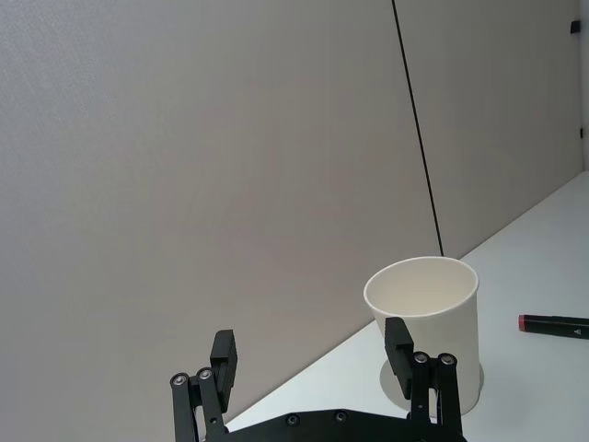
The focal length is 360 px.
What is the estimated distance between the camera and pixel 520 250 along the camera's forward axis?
18.06 inches

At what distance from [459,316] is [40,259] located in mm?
291

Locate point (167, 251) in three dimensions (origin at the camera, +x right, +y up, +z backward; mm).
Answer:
(-105, -30, -296)

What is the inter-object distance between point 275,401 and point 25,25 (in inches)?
13.96

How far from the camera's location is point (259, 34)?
12.21 inches

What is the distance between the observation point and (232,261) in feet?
1.066

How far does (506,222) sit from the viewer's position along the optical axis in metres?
0.528

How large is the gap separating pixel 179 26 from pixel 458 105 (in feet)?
1.099

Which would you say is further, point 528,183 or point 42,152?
point 528,183

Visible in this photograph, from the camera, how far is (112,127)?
0.265 meters

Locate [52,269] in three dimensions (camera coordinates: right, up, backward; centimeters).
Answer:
(-17.4, -3.8, -25.8)

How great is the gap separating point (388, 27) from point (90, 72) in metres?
0.290

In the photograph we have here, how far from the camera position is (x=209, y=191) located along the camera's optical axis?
307 mm

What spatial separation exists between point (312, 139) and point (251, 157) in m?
0.066

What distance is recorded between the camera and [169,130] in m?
0.285

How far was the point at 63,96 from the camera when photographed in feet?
0.814

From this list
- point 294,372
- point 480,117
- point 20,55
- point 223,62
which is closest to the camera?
point 20,55

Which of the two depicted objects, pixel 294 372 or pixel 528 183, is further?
pixel 528 183

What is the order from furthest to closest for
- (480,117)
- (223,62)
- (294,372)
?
(480,117) → (294,372) → (223,62)

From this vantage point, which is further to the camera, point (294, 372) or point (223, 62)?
point (294, 372)

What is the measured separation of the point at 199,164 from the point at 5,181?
0.426 ft

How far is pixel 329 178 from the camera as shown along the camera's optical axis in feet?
1.198

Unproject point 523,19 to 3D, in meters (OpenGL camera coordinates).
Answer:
(0.308, 0.265, -0.485)
